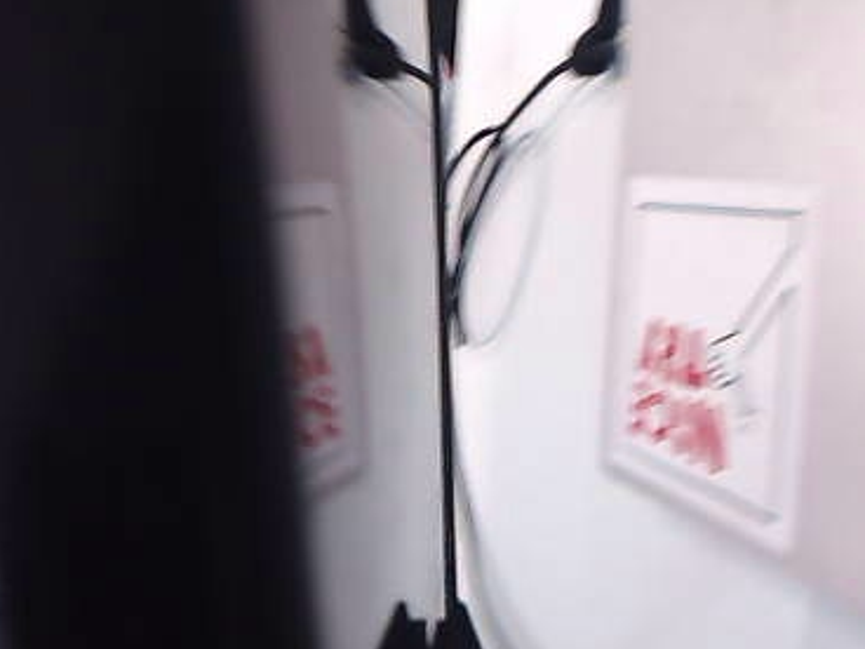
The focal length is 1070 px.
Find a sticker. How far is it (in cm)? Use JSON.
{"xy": [708, 339], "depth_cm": 29.8}
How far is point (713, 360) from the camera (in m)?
0.30
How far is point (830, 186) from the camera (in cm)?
25.5
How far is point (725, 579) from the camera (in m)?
0.32
